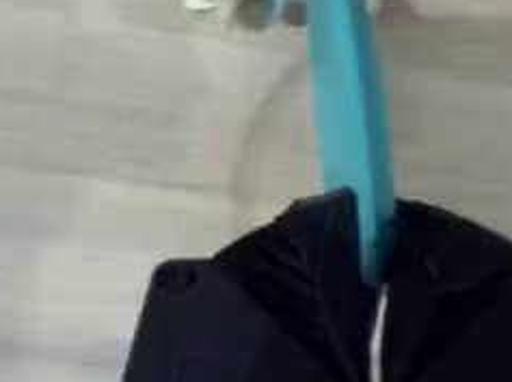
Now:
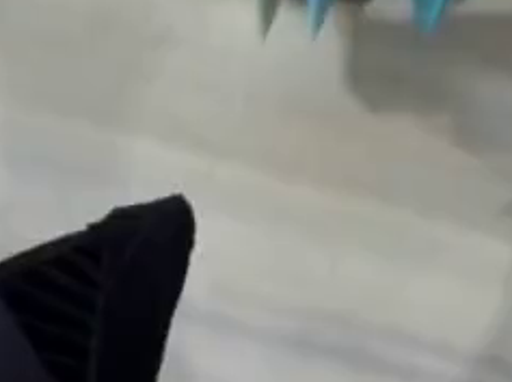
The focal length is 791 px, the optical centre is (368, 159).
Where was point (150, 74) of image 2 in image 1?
[115, 112]
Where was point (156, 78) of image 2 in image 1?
[121, 115]
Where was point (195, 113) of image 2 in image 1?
[161, 144]
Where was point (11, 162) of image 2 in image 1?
out of view
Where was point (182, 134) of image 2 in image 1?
[150, 168]
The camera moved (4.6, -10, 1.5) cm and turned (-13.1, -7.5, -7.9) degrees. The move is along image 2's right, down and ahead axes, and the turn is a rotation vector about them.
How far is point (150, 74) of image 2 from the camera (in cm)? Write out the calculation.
Match in image 1: (115, 112)
Lens distortion: small
With the camera's turn undone = (115, 112) rotated by (13.1, 7.5, 7.9) degrees = (238, -99)
Shift in y = -99 - 74 = -173 px
Pixels from centre = -99 - 159 = -258 px
Depth = (focal length * move down - pixels from centre * move ahead) / shift = (791 * (-10) - (-258) * 1.5) / (-173) = (-7910 - (-387)) / (-173) = -7523 / (-173) = 43.5 cm
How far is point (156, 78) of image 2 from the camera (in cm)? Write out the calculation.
Match in image 1: (121, 115)
Lens distortion: small
With the camera's turn undone = (121, 115) rotated by (13.1, 7.5, 7.9) degrees = (244, -95)
Shift in y = -95 - 78 = -173 px
Pixels from centre = -95 - 159 = -254 px
Depth = (focal length * move down - pixels from centre * move ahead) / shift = (791 * (-10) - (-254) * 1.5) / (-173) = (-7910 - (-381)) / (-173) = -7529 / (-173) = 43.5 cm
